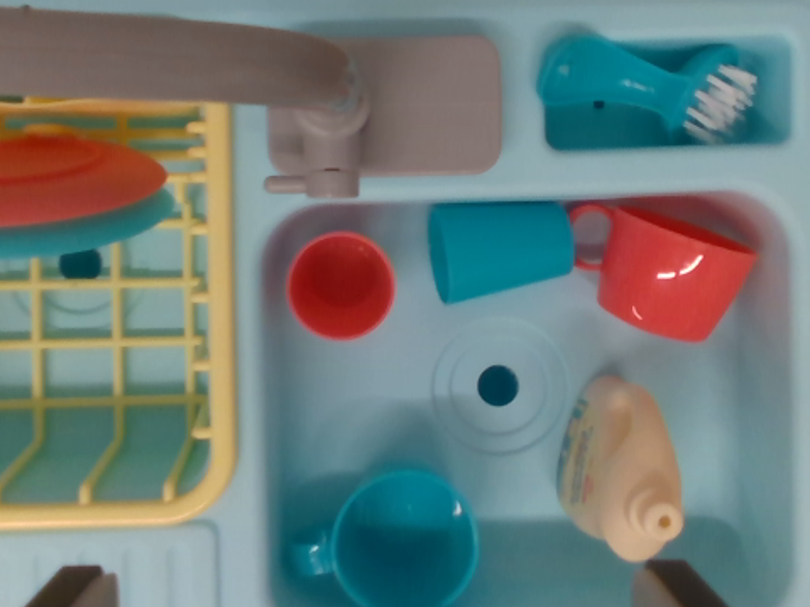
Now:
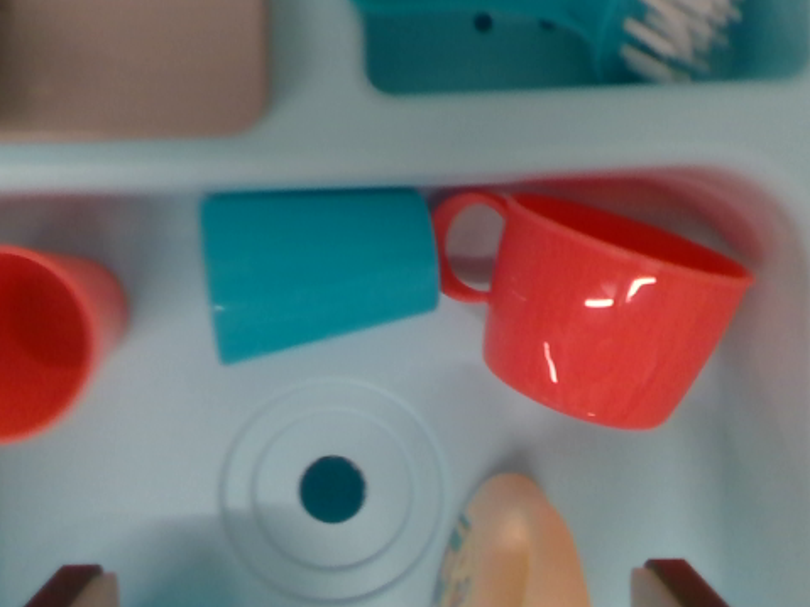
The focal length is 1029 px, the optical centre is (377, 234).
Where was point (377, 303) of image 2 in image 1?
[537, 269]
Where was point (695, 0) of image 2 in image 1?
[726, 97]
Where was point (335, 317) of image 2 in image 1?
[513, 276]
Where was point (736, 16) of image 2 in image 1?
[750, 104]
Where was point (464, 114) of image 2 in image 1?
[599, 162]
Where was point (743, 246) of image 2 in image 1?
[750, 236]
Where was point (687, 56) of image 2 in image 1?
[722, 128]
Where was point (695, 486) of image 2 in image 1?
[722, 385]
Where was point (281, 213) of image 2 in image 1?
[483, 216]
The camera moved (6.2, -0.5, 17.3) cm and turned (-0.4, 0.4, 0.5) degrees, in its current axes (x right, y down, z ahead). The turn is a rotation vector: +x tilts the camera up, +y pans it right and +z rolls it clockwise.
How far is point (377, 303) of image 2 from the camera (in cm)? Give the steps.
Same point in image 1: (537, 269)
Lens distortion: small
Without the rotation = (537, 269) rotated by (0.4, -0.4, -0.5) degrees = (530, 260)
Shift in x = 530 − 377 = 153 px
Pixels from centre = 530 − 377 = 153 px
Depth = (focal length × move right − pixels from centre × move ahead) / shift = (1029 × 6.2 − 153 × 17.3) / 153 = (6379.8 − 2646.9) / 153 = 3732.9 / 153 = 24.4 cm
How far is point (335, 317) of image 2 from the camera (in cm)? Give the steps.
Same point in image 1: (513, 276)
Lens distortion: small
Without the rotation = (513, 276) rotated by (0.4, -0.4, -0.5) degrees = (506, 268)
Shift in x = 506 − 335 = 171 px
Pixels from centre = 506 − 377 = 129 px
Depth = (focal length × move right − pixels from centre × move ahead) / shift = (1029 × 6.2 − 129 × 17.3) / 171 = (6379.8 − 2231.7) / 171 = 4148.1 / 171 = 24.3 cm
